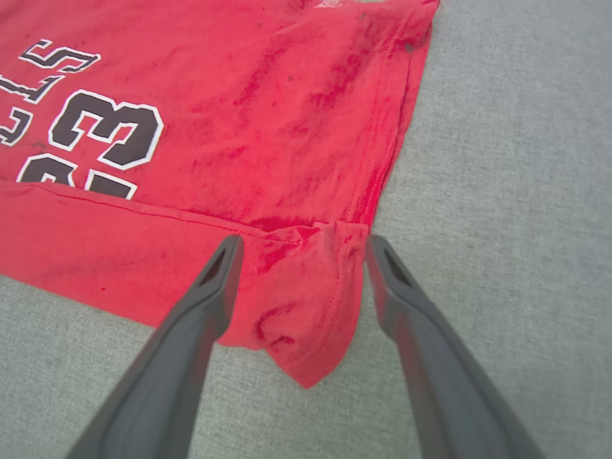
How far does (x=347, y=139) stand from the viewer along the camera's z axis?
18.4cm

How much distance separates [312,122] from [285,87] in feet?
0.107

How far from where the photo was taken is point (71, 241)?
16.8cm

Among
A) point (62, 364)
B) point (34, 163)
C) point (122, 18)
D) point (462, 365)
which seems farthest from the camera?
point (122, 18)

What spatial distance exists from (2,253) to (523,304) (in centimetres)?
29.0

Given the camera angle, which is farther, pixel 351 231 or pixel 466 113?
pixel 466 113

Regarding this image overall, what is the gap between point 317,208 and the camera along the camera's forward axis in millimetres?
171

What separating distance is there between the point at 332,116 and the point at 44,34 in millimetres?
244

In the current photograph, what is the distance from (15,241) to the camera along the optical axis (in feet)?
0.563

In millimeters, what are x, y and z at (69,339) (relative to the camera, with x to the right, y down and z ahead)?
(-129, 60, 164)

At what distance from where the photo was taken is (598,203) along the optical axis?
17.2 centimetres

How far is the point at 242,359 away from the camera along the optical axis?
6.11 inches

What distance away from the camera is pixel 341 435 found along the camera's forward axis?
0.476ft

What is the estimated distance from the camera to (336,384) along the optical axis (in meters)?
0.150

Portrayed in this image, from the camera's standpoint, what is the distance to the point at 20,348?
0.165 m

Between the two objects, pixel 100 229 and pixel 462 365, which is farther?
pixel 100 229

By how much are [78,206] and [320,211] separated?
0.142m

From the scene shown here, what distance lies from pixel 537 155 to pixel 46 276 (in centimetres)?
29.5

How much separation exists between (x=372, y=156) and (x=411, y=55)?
85mm

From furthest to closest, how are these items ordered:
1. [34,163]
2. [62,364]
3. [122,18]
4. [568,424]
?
[122,18]
[34,163]
[62,364]
[568,424]

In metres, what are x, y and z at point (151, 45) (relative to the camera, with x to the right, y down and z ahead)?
(-0.113, -0.134, 0.220)

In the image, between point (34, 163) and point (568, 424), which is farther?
point (34, 163)

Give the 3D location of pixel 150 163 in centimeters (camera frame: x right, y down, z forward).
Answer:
(-9.5, -4.0, 18.5)
